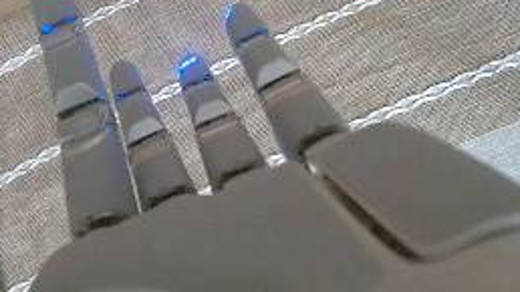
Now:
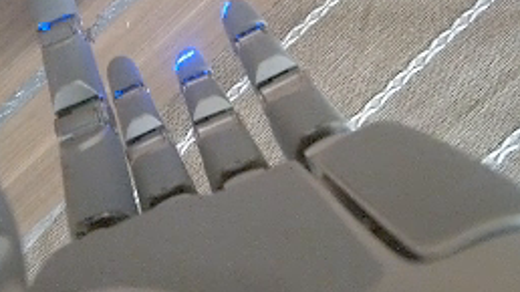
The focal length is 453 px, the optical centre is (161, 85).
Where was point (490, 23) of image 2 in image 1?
[376, 17]
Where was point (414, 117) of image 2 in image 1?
hidden
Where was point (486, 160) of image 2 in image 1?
hidden
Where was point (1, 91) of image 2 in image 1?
out of view
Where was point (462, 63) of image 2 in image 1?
[337, 46]
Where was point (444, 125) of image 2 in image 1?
hidden
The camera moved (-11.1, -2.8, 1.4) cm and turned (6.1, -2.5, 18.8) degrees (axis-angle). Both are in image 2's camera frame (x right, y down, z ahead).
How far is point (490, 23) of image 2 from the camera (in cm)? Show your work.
Same point in image 1: (376, 17)
Lens distortion: small
Corrected for the turn = (376, 17) rotated by (-6.1, 2.5, -18.8) degrees = (370, -5)
Shift in x = 370 - 490 = -120 px
Pixels from centre = 370 - 161 = 209 px
Depth = (focal length * move right - pixels from centre * move ahead) / shift = (453 * (-11.1) - 209 * 1.4) / (-120) = (-5028.3 - 292.6) / (-120) = -5320.9 / (-120) = 44.3 cm
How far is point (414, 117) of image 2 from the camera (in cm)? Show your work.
Same point in image 1: hidden, so can't triangulate
Depth: about 44.5 cm
